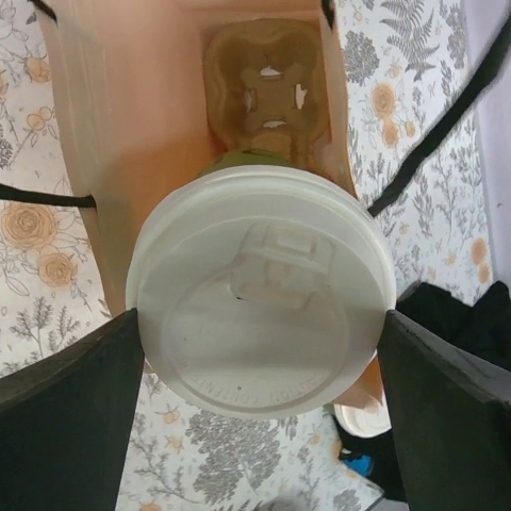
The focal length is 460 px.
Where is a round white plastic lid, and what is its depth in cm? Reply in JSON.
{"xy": [263, 286], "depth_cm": 13.4}
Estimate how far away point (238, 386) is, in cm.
15.1
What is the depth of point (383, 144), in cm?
55.7
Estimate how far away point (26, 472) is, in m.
0.074
